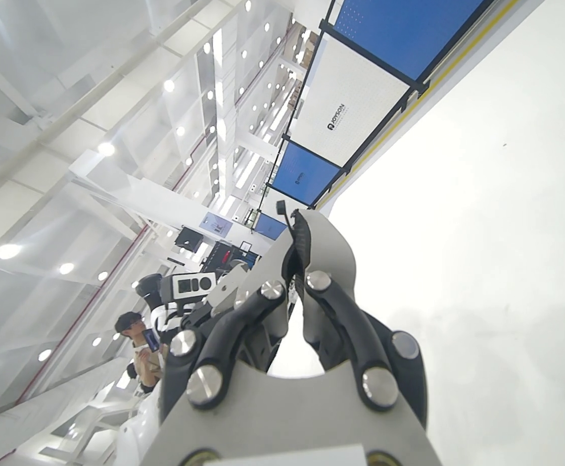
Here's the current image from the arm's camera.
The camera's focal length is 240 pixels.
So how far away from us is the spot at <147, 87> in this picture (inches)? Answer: approximately 218.0 inches
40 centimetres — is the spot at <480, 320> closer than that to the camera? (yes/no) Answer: yes
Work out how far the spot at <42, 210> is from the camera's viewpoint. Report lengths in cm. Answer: approximately 511.4 centimetres
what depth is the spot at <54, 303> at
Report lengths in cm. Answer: approximately 631.5 centimetres
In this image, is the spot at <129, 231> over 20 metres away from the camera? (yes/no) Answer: no
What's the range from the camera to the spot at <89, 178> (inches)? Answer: approximately 191.0 inches
